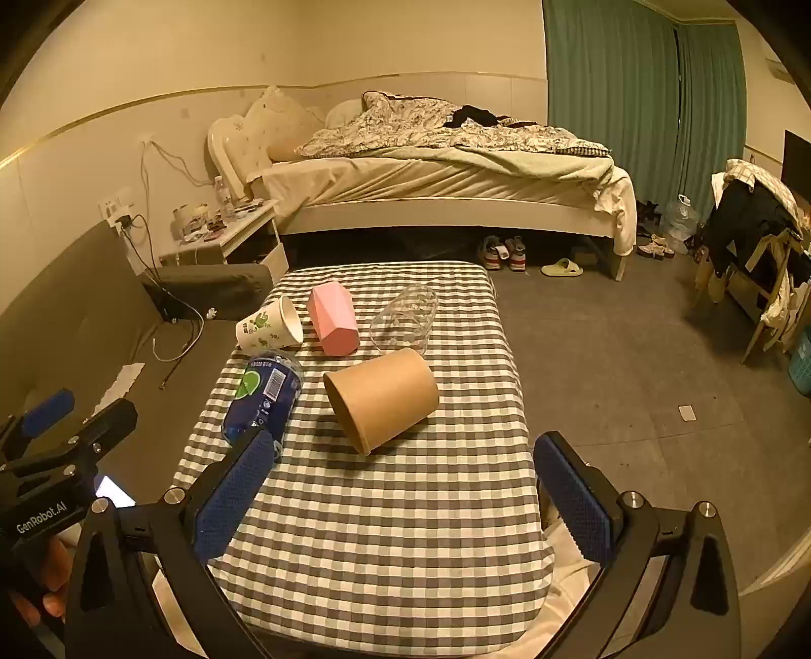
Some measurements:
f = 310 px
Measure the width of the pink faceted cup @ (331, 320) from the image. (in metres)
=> 0.056m, roughly.
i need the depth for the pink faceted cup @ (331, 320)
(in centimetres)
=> The camera is 38.6cm from the pink faceted cup @ (331, 320).
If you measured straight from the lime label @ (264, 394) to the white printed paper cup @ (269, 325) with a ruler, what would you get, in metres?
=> It's about 0.126m.
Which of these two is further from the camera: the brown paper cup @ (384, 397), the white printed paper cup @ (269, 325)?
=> the white printed paper cup
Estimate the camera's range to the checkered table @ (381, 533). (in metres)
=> Somewhere near 0.239m.
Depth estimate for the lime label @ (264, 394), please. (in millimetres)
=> Looks like 288mm.
